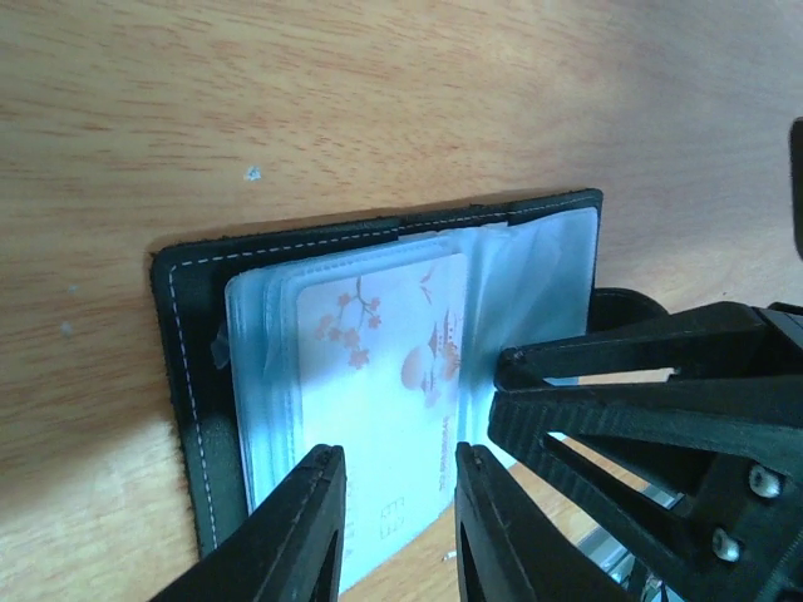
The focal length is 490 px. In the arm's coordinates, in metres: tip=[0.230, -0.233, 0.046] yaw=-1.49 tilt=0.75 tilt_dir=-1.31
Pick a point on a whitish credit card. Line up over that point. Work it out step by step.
Whitish credit card: at (377, 364)
Where the gripper would land: (325, 414)
Offset right in the image ≈ 0.016 m
Offset up in the image ≈ 0.008 m
Image right, in the arm's axes = (cos(yaw), sin(yaw)) = (cos(-1.49), sin(-1.49)) = (0.081, -0.997)
Image up, in the arm's axes = (-sin(yaw), cos(yaw)) = (0.997, 0.081)
Move = offset right × image right + offset up × image up = 0.016 × (0.081, -0.997) + 0.008 × (0.997, 0.081) = (0.009, -0.015) m
Goal = tip + move = (0.230, -0.233) + (0.009, -0.015) = (0.239, -0.248) m
Length of the move = √(0.009² + (-0.015)²) = 0.017 m
Lined up to begin with (within 0.02 m)? 0.017 < 0.02, so yes
